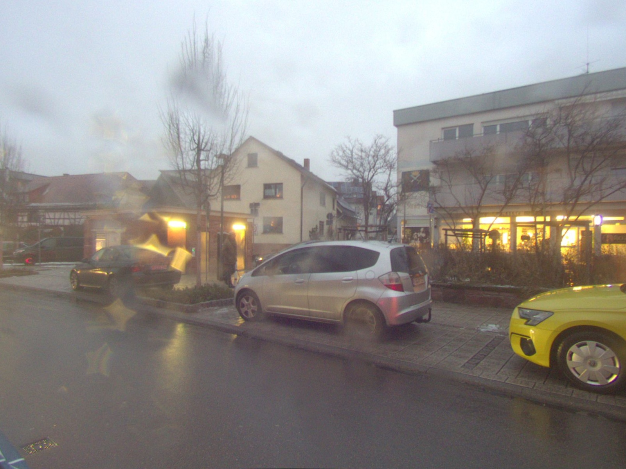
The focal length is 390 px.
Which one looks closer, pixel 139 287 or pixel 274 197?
pixel 139 287

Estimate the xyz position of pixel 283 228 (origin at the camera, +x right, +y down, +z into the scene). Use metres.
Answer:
(-2.33, -0.49, 30.72)

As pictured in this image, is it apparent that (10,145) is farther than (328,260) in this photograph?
Yes

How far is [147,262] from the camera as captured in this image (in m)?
10.4

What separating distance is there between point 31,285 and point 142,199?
108 feet

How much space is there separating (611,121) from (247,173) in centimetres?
2609

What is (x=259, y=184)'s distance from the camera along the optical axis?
103 ft

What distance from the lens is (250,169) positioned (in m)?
31.8

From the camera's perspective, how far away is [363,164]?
37.4ft

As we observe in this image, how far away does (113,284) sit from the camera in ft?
34.5

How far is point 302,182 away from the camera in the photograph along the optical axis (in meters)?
30.9

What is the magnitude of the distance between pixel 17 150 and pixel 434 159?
889 inches

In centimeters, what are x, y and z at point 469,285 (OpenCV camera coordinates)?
(351, 111, 896)

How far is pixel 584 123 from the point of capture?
9.11 meters

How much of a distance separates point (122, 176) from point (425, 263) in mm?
51839

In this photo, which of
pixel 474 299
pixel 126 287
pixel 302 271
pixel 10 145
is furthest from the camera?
pixel 10 145

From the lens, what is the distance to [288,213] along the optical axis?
3063 centimetres

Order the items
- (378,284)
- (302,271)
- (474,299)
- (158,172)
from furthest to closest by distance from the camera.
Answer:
(158,172) > (474,299) > (302,271) > (378,284)

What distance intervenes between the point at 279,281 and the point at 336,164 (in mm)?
6202

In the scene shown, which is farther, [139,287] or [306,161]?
[306,161]

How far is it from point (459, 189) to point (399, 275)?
769 inches

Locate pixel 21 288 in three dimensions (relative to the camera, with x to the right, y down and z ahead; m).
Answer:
(-10.34, 1.86, 13.37)

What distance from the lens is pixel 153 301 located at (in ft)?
30.6
